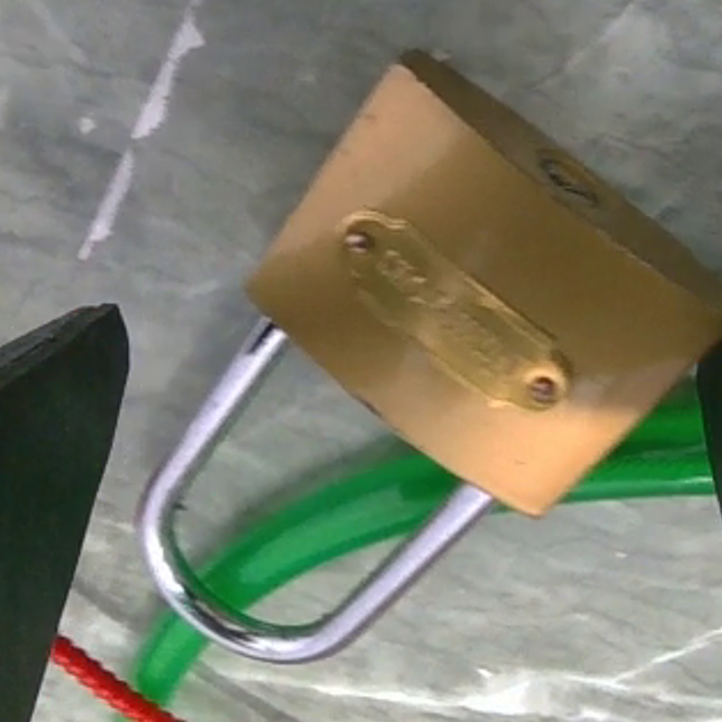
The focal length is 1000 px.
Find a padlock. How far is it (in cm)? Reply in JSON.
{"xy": [479, 286], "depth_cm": 13.0}
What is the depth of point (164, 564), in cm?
19.0
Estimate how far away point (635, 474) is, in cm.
16.1
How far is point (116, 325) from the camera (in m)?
0.148
